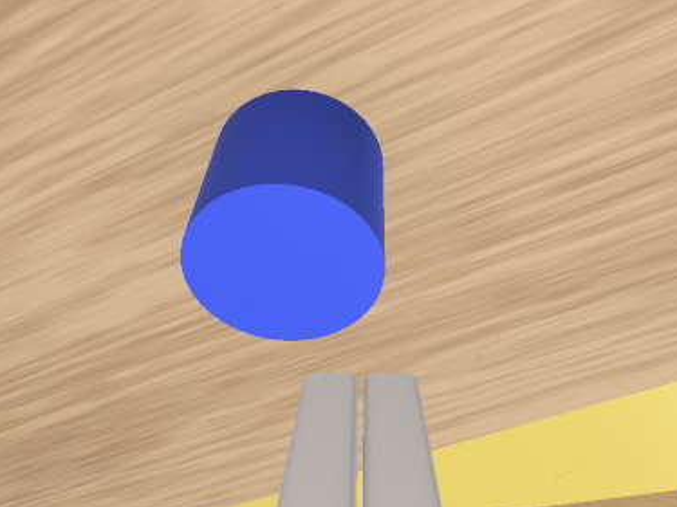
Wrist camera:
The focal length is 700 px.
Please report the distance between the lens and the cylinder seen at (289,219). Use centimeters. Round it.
14
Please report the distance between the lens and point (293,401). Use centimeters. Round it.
23
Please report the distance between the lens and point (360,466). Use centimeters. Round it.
25
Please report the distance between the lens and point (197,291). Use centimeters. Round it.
15
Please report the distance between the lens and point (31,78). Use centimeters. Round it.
16
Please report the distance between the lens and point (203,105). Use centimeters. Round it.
17
